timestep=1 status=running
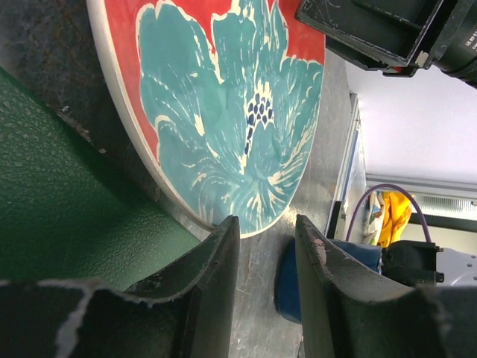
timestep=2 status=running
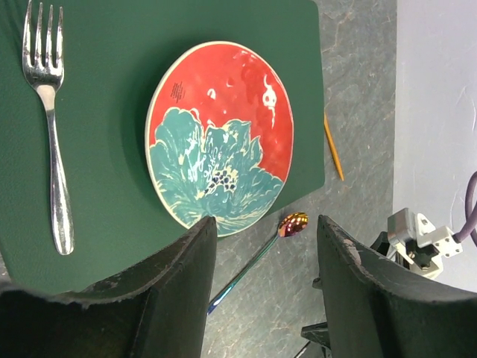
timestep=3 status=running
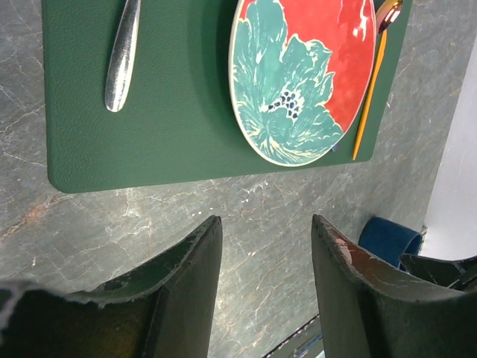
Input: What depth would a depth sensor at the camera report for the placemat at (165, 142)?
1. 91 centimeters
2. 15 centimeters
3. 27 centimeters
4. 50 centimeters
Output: 3
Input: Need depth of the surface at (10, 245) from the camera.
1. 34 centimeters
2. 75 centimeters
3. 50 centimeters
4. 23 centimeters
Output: 4
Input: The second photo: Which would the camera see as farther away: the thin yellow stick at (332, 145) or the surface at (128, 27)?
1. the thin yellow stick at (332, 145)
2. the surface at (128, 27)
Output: 1
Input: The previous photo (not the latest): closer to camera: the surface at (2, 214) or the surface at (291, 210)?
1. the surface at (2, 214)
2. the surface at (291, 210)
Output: 1
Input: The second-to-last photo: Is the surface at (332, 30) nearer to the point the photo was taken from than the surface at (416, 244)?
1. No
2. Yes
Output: 1
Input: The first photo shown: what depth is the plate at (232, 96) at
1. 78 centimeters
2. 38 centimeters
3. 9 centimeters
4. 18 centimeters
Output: 4
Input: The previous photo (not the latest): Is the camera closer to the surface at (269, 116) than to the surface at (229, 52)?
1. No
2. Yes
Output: 1
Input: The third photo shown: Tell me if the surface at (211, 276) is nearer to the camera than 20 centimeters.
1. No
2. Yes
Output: 2
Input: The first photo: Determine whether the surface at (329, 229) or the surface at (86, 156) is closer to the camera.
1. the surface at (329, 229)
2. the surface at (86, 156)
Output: 2
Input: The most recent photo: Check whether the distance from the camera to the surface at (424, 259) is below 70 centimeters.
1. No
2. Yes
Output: 2
